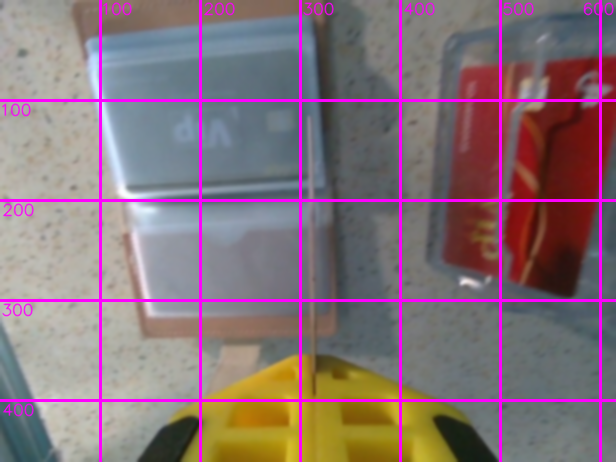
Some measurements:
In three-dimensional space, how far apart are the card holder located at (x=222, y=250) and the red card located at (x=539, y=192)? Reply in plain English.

5.4 in or so.

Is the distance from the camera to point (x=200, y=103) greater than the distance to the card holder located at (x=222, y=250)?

No

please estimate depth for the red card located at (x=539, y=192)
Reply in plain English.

Around 5.5 in.

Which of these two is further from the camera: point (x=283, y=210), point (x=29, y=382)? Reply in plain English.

Point (x=29, y=382) is more distant.

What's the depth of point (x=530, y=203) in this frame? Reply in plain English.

5.6 in from the camera.

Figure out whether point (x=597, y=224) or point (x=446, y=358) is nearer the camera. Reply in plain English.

Point (x=597, y=224) sits closer.

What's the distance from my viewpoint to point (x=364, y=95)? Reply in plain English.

Around 6.5 in.

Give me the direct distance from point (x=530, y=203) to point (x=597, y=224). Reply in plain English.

It comes to 0.9 in.

